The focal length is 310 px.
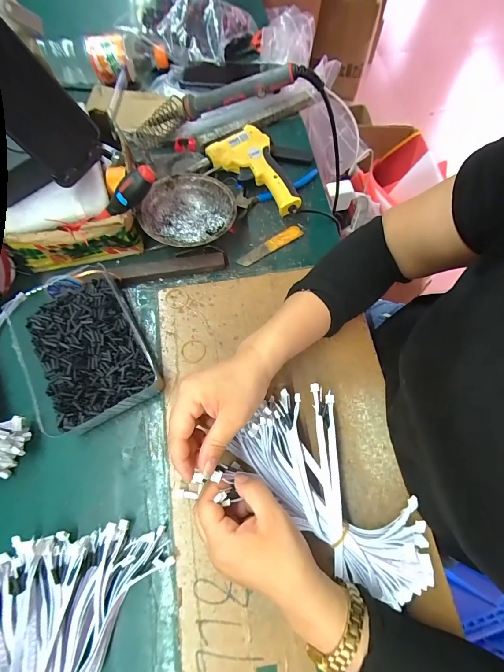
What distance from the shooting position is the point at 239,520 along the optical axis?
30.3 centimetres

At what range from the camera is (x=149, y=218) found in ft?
1.395

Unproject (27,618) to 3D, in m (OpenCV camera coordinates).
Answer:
(-0.203, 0.255, 0.283)

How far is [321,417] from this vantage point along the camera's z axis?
0.329 meters

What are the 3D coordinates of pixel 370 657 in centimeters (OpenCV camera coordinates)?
(8.8, 23.9, 23.3)

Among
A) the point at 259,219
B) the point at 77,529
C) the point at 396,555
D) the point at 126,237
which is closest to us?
the point at 396,555

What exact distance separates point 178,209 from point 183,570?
0.452 metres

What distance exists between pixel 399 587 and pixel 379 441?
0.128 meters

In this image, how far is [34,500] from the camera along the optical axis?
0.339 metres

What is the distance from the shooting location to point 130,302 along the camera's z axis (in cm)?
41.8

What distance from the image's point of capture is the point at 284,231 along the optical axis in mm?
447

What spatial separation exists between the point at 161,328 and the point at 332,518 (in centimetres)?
28.4

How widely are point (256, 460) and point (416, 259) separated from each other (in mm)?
265

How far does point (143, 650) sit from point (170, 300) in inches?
14.33

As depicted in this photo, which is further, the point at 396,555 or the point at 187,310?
the point at 187,310

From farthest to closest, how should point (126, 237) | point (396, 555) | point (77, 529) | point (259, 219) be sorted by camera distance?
point (259, 219)
point (126, 237)
point (77, 529)
point (396, 555)

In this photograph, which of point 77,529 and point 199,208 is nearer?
point 77,529

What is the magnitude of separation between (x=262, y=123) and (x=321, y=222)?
0.698 ft

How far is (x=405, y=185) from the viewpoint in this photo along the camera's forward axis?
0.840m

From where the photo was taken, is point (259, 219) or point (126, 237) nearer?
point (126, 237)

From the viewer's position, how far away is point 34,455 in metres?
0.353

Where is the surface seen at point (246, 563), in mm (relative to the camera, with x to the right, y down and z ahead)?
(-4, 180, 247)

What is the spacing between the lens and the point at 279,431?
0.330 m
